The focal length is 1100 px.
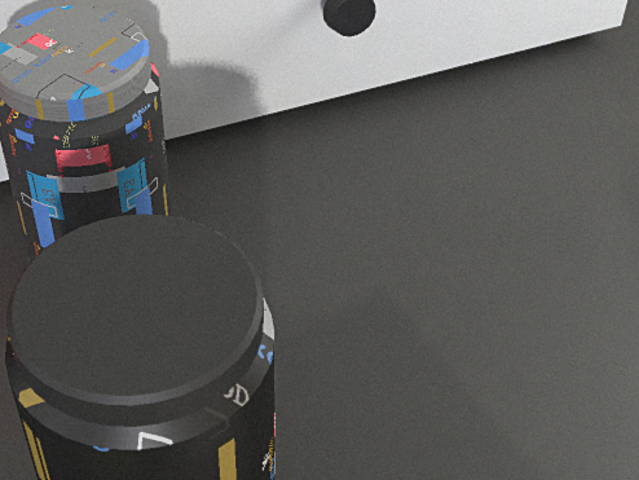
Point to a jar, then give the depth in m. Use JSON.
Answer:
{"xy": [78, 120], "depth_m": 0.458}

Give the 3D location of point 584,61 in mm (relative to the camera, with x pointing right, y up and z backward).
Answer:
(166, 112, -689)

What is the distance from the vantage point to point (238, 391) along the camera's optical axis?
350 mm

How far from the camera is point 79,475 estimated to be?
35.4cm

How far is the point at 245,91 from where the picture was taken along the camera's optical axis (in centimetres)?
60.1

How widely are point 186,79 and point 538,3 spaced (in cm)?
21.7

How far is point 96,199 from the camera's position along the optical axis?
1.593 feet

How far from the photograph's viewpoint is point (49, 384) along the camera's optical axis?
0.331 meters

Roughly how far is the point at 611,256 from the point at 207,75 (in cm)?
23.2

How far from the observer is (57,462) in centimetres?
35.6

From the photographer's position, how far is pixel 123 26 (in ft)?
1.583

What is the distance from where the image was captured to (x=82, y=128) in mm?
460

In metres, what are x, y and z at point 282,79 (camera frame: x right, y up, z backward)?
(-0.020, 0.088, -0.607)
